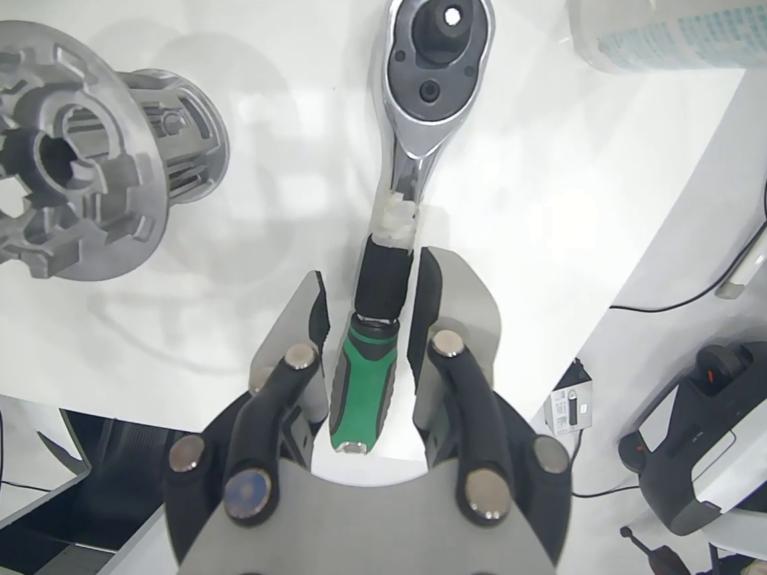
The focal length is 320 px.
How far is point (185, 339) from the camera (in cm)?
15.9
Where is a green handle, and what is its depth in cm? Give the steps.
Position in the image: (364, 375)
Endpoints: (334, 380), (391, 389)
Size in pixels = √((391 − 334)² + (389 − 380)²) = 58 px
Real size ≈ 2.7 cm
Distance from the camera = focal length × real size / size in pixels = 320 × 2.7 / 58 = 14.9 cm
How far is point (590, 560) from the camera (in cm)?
155.2
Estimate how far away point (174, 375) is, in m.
0.170
